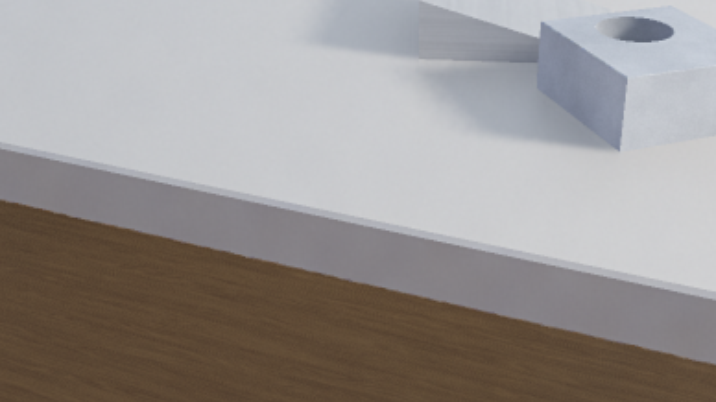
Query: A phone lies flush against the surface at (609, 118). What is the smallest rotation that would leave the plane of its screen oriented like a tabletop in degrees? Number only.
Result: 90
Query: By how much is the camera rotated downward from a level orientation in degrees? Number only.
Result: 28
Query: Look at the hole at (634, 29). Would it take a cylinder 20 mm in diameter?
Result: yes
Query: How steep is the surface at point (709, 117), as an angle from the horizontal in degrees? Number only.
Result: 90
